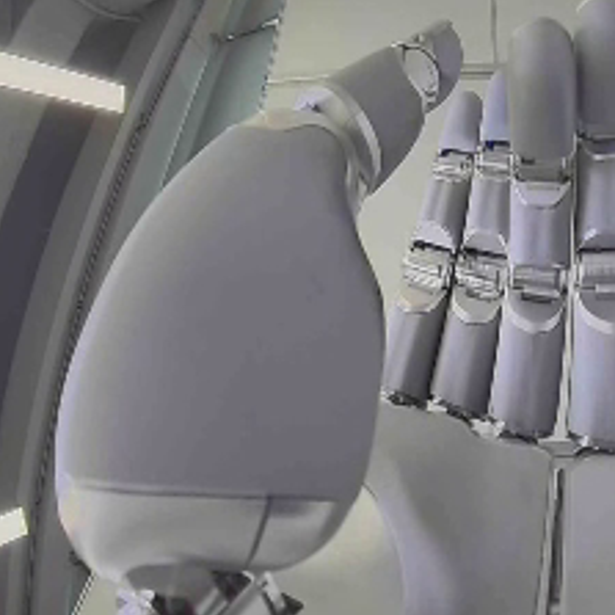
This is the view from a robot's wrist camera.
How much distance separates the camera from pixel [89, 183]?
That's 1.68 meters.
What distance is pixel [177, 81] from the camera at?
Somewhere near 1.89 meters.
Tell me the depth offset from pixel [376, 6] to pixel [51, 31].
0.26 meters.
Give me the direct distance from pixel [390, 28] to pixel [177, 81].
It comes to 1.32 meters.
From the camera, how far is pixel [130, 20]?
It's 1.91 meters away.
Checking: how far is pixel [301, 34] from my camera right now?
That's 1.30 meters.
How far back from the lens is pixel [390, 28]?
Close to 1.11 meters.
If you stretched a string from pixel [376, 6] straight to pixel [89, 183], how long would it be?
About 1.51 meters, straight-line.
